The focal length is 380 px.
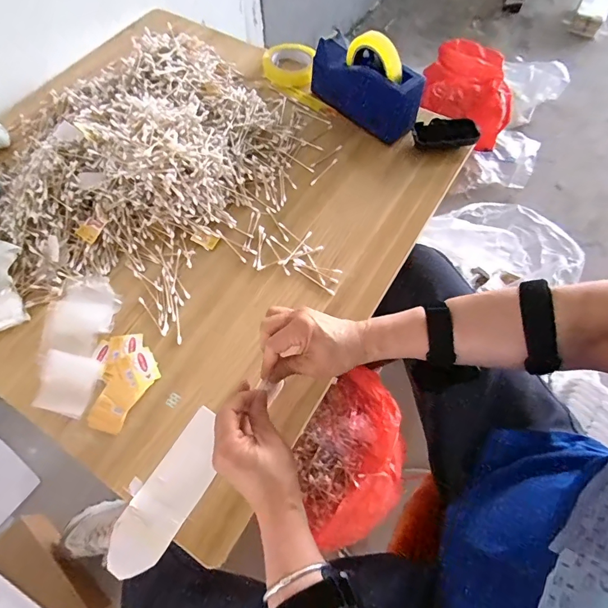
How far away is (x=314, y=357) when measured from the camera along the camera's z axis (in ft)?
1.34

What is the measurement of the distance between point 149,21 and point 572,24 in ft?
6.18

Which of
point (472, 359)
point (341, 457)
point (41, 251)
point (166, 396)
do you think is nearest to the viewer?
point (472, 359)

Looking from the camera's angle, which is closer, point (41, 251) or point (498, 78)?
point (41, 251)

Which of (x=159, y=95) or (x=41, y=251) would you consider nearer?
(x=41, y=251)

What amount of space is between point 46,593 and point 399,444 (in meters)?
0.93

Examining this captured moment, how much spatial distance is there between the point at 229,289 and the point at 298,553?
366 millimetres

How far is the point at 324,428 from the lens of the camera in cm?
89.4

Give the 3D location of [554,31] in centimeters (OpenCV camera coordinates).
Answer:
(114.5, -124.4, 175.4)

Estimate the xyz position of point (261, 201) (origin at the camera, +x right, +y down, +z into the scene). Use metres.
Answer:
(-0.074, -0.178, 0.664)

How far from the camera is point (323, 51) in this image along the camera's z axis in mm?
726

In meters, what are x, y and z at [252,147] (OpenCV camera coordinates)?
(-0.096, -0.285, 0.698)

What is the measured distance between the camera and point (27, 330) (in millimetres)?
567

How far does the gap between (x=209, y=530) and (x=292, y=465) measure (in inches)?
6.42

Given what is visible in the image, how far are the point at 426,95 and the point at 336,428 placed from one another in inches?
47.42

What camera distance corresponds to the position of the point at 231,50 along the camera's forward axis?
88.2cm

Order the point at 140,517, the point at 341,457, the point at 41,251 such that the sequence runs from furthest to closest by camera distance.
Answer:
the point at 341,457 → the point at 41,251 → the point at 140,517

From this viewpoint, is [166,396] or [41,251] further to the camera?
[41,251]

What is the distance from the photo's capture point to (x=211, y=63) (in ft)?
2.59

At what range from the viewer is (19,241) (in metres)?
0.59

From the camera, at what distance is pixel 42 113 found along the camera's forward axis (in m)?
0.74

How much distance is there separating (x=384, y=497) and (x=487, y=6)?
2.17 meters

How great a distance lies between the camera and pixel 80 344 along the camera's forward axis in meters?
0.54
